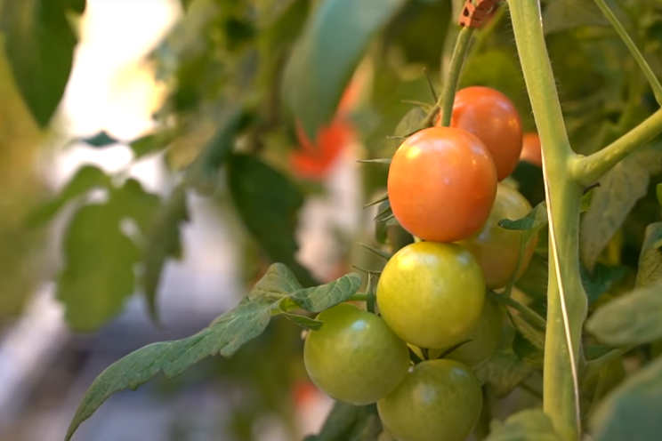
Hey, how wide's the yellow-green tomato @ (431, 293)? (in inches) Approximately 1.5 in.
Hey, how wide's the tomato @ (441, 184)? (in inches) Approximately 1.5 in.
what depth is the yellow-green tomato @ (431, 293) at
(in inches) Approximately 13.8 in.
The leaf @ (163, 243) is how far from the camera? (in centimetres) Approximately 57.3 cm.
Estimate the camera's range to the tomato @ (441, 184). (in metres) Approximately 0.355 m.
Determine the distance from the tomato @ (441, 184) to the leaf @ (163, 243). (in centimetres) Approximately 25.7 cm.
